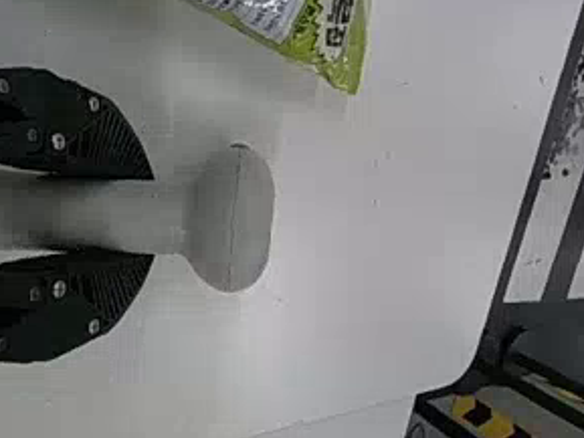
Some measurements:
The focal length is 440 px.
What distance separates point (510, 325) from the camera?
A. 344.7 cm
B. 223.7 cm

B

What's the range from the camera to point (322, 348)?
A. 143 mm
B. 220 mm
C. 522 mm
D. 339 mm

D

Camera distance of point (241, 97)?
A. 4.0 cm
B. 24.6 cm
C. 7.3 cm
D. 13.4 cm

B

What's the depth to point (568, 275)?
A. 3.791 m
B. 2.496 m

B

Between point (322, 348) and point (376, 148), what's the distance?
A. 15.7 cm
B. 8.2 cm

A

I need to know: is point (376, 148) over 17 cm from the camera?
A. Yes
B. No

A

